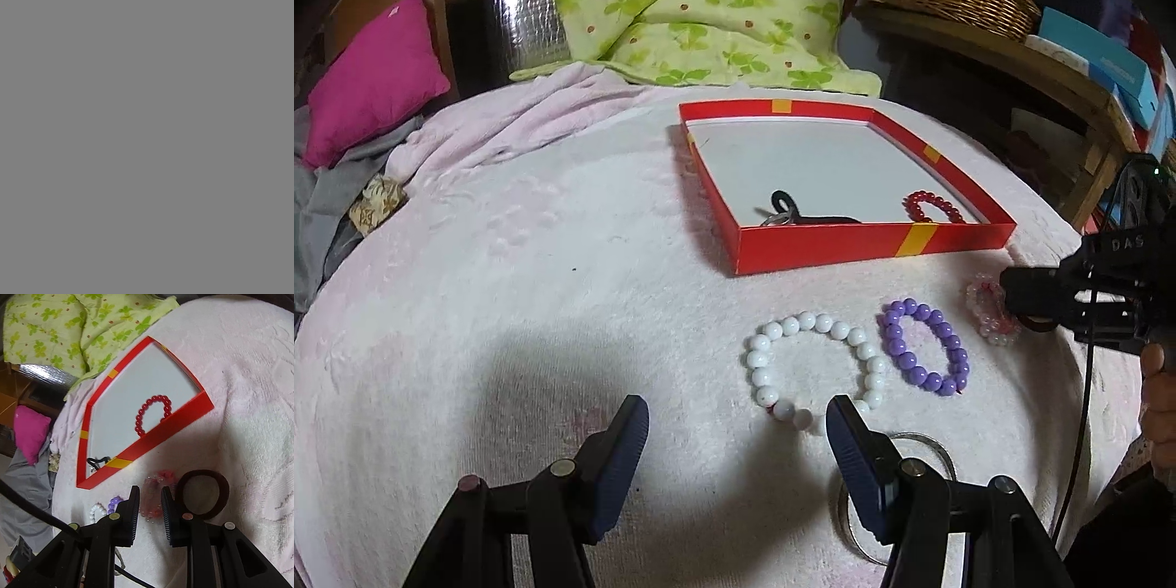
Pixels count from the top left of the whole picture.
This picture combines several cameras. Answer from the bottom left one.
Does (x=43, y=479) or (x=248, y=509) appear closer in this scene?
(x=248, y=509)

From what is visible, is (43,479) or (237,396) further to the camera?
(43,479)

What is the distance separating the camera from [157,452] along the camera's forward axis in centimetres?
16.3

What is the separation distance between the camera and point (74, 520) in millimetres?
287

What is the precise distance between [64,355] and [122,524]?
960mm

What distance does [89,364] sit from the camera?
71.8cm

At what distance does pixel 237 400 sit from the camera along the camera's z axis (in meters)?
0.11

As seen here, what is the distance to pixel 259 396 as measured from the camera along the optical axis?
9.8 cm

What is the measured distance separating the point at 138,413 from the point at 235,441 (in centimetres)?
14.6

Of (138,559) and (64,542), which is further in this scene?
(138,559)

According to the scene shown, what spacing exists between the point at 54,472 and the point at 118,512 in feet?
2.60

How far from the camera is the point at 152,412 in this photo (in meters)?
0.19

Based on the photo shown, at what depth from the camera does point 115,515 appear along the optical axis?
0.07m

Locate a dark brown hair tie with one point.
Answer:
(204, 494)

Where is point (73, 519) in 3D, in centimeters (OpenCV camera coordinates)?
(-20.3, 20.7, 29.5)

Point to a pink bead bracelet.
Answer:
(154, 497)

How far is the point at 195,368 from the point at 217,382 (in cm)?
4.8

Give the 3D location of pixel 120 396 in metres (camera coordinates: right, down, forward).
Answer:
(-0.055, -0.095, 0.280)

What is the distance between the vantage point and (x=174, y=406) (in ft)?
0.54
